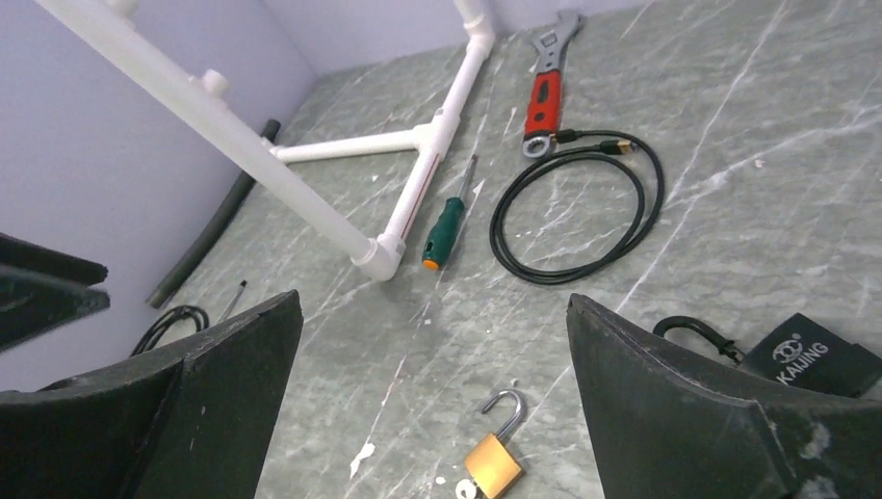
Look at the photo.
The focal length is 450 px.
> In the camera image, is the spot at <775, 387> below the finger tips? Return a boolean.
True.
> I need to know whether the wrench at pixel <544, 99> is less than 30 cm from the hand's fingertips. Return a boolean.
False
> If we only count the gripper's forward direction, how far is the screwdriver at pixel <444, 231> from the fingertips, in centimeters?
Close to 23.0 cm.
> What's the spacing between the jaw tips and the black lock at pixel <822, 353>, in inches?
The fingertips are 9.6 in from the black lock at pixel <822, 353>.
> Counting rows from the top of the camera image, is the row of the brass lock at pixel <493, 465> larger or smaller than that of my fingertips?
The row number is larger for the brass lock at pixel <493, 465>.
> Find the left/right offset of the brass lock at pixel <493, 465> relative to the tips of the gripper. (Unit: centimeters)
3.8 cm to the right, roughly.
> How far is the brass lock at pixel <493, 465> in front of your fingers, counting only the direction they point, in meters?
Around 0.007 m to go.
